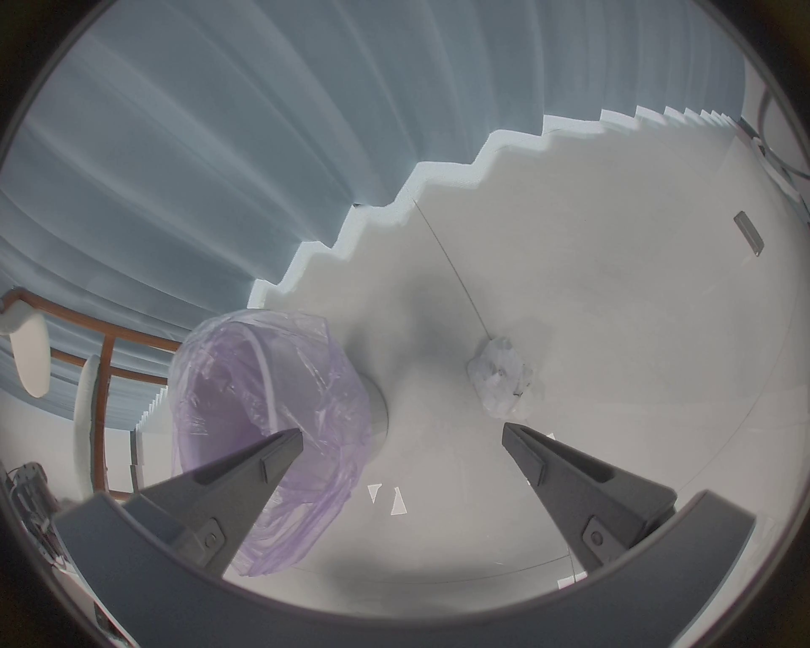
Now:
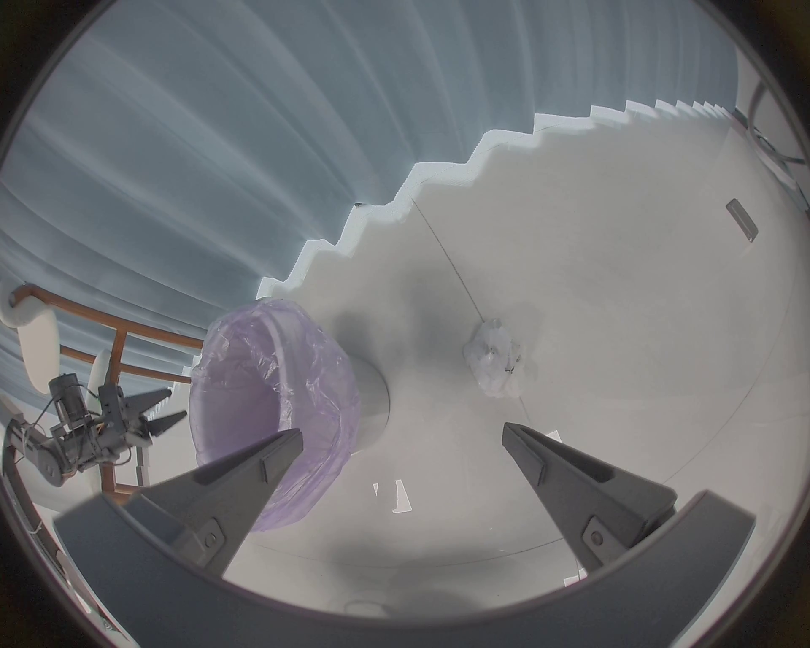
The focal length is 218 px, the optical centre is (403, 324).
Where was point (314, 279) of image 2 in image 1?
[309, 284]
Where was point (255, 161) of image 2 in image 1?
[247, 158]
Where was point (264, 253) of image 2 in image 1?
[257, 255]
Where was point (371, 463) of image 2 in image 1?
[368, 479]
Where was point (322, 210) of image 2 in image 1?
[318, 211]
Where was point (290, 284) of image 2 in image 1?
[284, 288]
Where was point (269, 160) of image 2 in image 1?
[262, 157]
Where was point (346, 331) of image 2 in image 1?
[343, 340]
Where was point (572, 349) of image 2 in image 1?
[580, 367]
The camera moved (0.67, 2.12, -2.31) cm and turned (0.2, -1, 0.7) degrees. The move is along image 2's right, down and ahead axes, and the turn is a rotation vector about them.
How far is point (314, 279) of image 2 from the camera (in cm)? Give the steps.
In image 1: (309, 284)
Lens distortion: small
Corrected for the turn = (309, 284) rotated by (-0.2, 1, -0.7) degrees = (313, 286)
Shift in y = 286 - 279 = 7 px, too small to triangulate
Depth ~ 54.6 cm
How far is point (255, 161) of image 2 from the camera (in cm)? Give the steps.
In image 1: (247, 158)
Lens distortion: too large to triangulate
Depth ~ 29.0 cm
